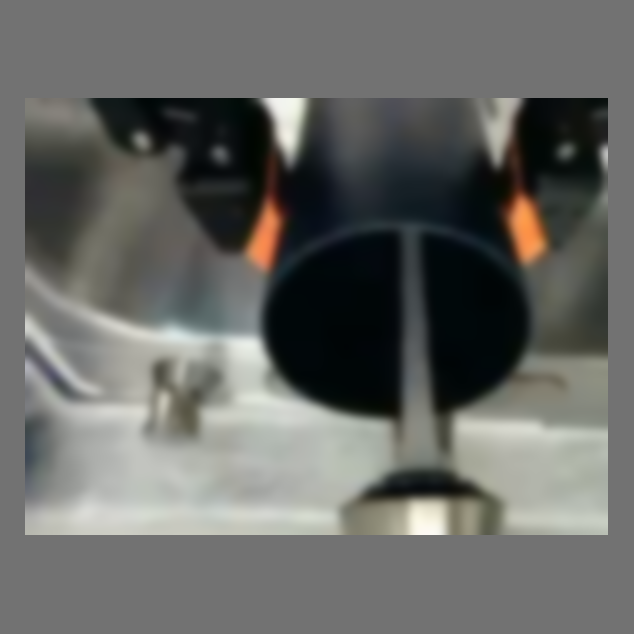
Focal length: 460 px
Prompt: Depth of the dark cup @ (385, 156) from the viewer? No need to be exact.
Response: Looks like 0.11 m.

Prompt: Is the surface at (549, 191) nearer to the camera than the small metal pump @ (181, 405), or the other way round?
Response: The surface at (549, 191) is in front.

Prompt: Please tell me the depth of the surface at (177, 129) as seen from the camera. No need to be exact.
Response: 0.13 m, roughly.

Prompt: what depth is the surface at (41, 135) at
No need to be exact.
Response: That's 0.33 m.

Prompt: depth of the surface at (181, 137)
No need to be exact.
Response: About 0.14 m.

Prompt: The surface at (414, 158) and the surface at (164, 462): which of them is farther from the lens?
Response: The surface at (164, 462) is further.

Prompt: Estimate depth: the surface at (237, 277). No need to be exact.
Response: 0.39 m, roughly.

